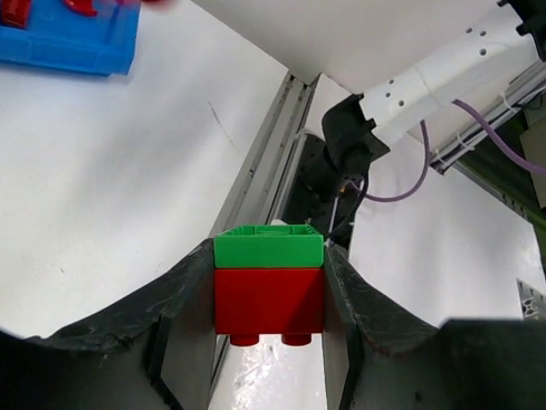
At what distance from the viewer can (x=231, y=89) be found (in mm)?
692

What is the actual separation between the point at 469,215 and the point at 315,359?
533 mm

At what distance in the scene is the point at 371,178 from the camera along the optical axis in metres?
0.744

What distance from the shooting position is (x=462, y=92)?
488mm

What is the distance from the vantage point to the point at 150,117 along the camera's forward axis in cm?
57.0

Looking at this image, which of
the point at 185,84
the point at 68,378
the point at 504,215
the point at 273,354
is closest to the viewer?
the point at 68,378

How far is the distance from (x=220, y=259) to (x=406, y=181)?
2.380 feet

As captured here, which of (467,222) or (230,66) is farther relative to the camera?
(467,222)

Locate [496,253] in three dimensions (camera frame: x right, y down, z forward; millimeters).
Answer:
(438, 94, 842)

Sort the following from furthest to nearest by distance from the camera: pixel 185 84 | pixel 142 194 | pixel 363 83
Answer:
pixel 363 83 > pixel 185 84 > pixel 142 194

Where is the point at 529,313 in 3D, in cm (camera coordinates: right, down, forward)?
(47.1, 19.9, 78.2)

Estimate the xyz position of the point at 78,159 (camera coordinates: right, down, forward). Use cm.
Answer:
(-21.2, -5.0, 48.4)

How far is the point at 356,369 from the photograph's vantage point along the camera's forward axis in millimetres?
72

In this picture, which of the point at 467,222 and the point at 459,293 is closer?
the point at 459,293

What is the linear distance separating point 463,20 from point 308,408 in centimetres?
64.4

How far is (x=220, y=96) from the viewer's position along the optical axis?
2.193 ft

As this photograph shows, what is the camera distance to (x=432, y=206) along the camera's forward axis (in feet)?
2.669

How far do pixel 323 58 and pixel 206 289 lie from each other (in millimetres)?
779

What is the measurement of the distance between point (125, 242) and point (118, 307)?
0.388 meters

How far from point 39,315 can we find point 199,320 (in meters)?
0.332

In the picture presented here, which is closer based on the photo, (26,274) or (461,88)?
(26,274)

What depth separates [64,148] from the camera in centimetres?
48.3

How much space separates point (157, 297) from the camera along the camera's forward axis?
0.096 m
